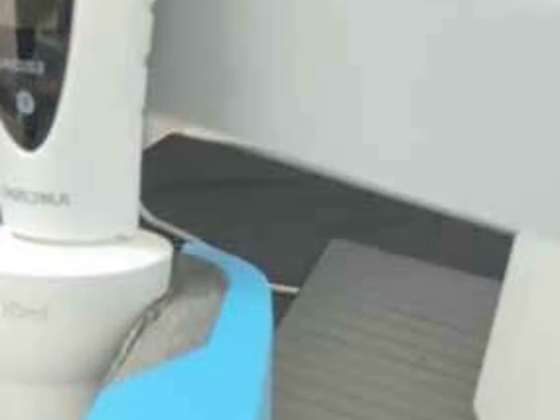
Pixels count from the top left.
| the surface at (551, 64)–the white pipette near (66, 162) distance (mm) | 76 |
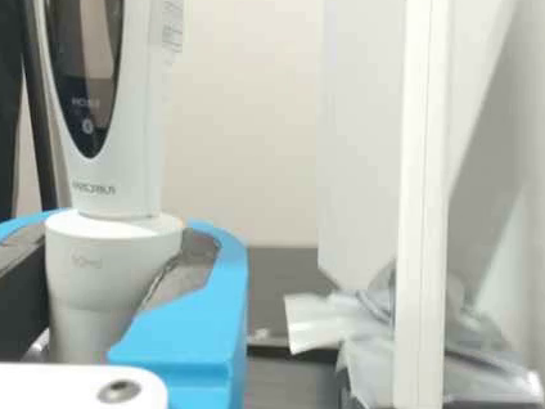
| the surface at (442, 58)–the pipette near (104, 169) distance (mm) | 172 |
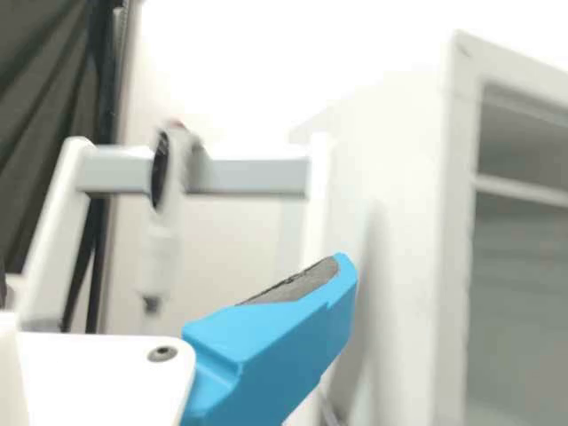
| the pipette near (162, 240)–the surface at (461, 378) distance (mm) | 276 |
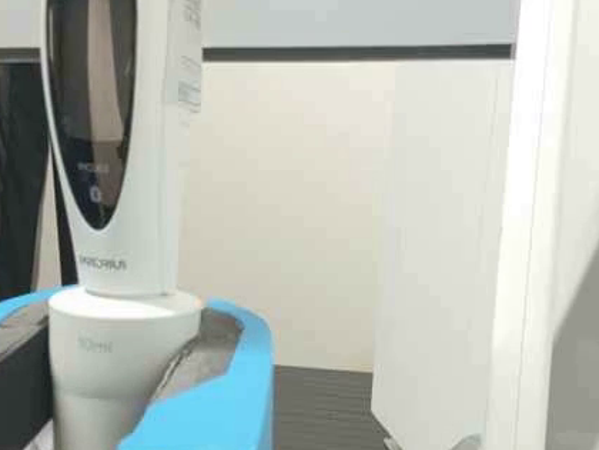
| the surface at (324, 277)–the surface at (571, 319) distance (mm) | 753 |
